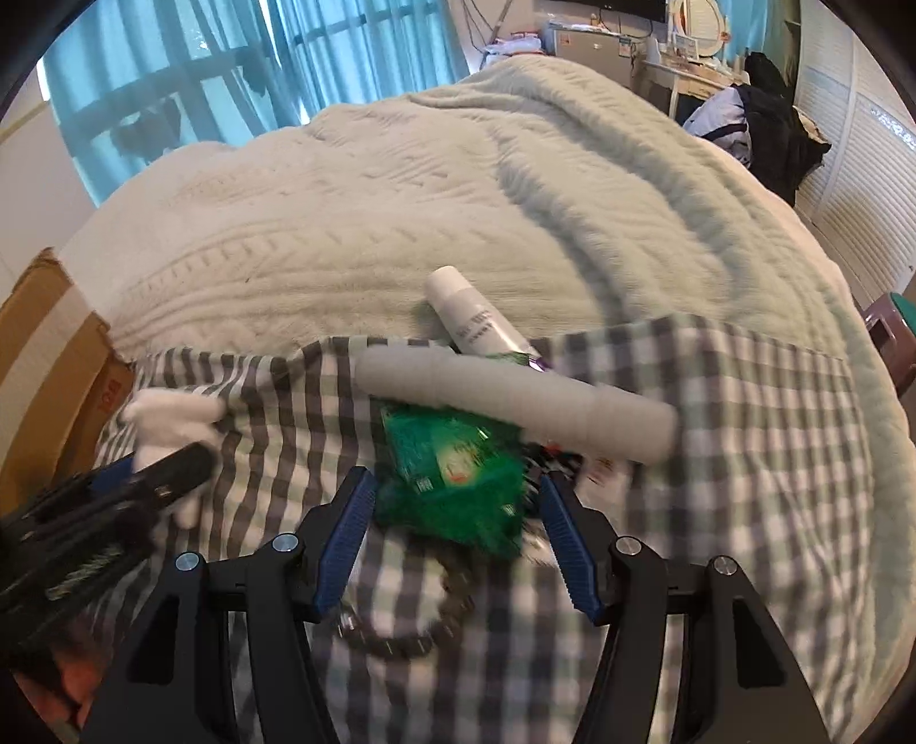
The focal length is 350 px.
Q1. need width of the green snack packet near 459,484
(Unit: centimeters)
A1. 4.7 cm

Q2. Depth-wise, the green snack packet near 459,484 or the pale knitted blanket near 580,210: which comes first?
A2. the green snack packet

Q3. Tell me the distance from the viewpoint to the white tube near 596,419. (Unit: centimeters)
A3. 11.7 cm

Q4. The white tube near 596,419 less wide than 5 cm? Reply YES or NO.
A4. YES

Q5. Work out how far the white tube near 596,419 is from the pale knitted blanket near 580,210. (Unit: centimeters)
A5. 12.5 cm

